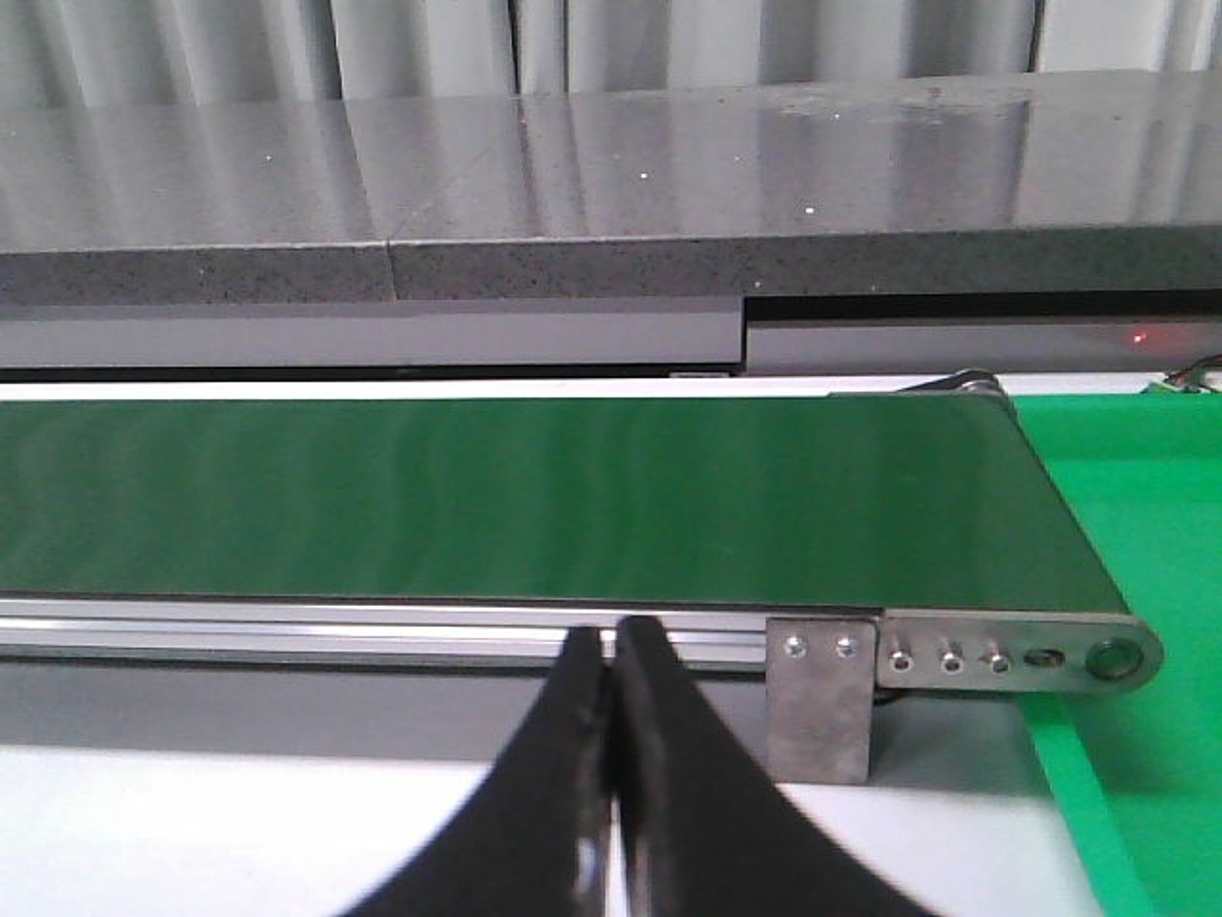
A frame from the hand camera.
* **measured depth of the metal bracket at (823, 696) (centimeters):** 30.1
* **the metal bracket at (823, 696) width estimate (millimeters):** 33
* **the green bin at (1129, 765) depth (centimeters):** 31.4
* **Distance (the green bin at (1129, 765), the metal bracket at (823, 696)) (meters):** 0.107
